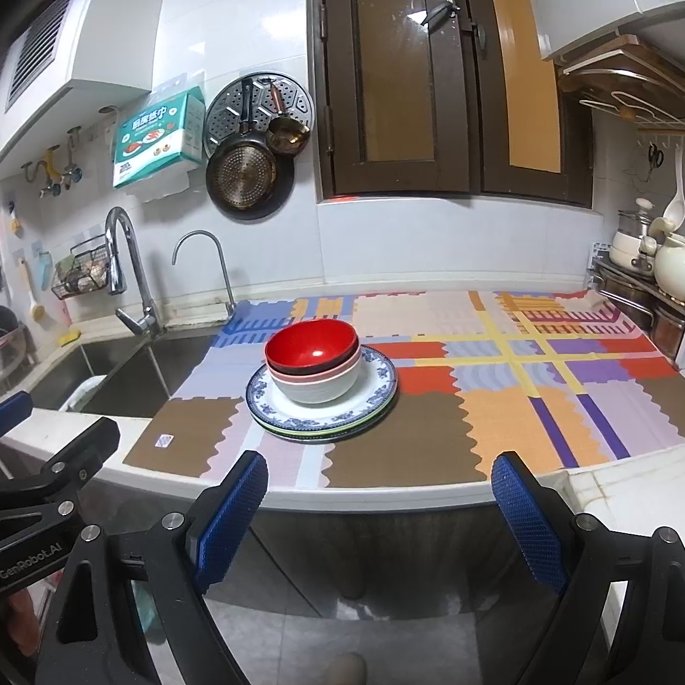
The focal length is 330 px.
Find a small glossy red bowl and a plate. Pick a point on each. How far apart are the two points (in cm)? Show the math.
Small glossy red bowl: at (305, 348), depth ≈ 45.2 cm
Plate: at (375, 383), depth ≈ 45.4 cm
Gap across the image ≈ 11.1 cm
Depth gap = 45.4 − 45.2 = 0.2 cm
Straight-line distance = √(gap across the image² + depth gap²) = √(11.1² + 0.2²) = 11.1 cm
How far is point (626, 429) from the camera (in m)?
0.355
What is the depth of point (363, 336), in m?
0.628
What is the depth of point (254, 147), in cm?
56.8
